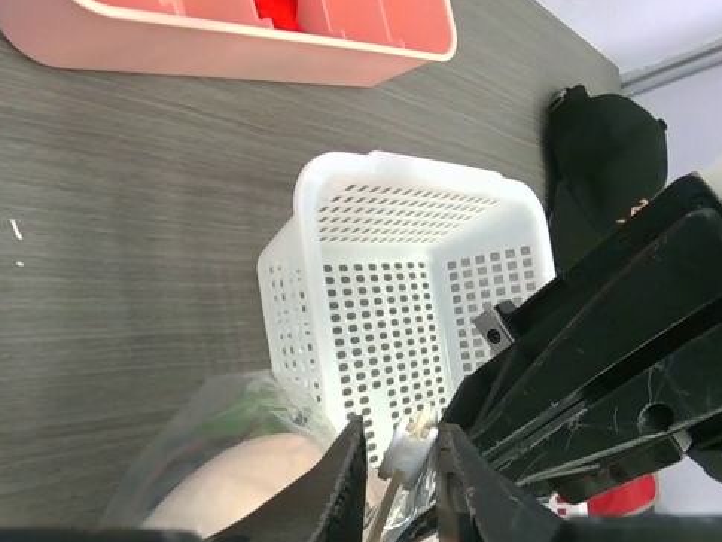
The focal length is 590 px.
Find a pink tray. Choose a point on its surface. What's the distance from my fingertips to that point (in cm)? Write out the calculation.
Where the fingertips would meet: pixel (405, 426), depth ≈ 14.9 cm
Pink tray: pixel (352, 52), depth ≈ 38.5 cm
Ahead = object depth - fingertip depth = 38.5 - 14.9 = 23.6 cm
Right of the fingertips ≈ -4.1 cm
Down from the fingertips ≈ -21.8 cm
Distance = √(ahead² + right² + down²) = √(23.6² + (-4.1)² + (-21.8)²) = 32.4 cm
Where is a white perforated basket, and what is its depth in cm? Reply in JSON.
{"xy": [395, 250], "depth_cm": 49.5}
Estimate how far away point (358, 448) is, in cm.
12.1
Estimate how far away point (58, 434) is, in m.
0.305
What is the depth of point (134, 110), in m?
0.349
